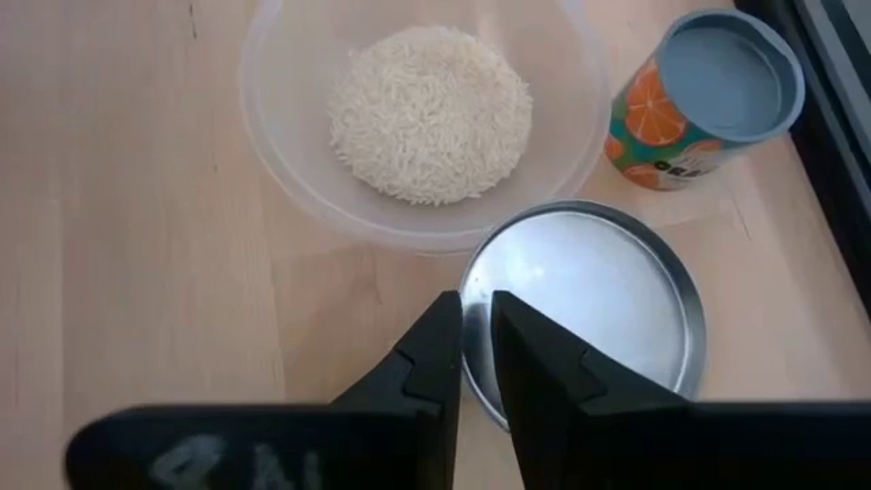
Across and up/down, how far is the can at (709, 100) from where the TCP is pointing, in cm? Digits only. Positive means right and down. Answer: (10.7, -4.9)
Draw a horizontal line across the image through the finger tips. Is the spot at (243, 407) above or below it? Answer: below
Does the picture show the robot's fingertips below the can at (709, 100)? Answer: yes
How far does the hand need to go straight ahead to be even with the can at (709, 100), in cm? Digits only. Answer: 10.2
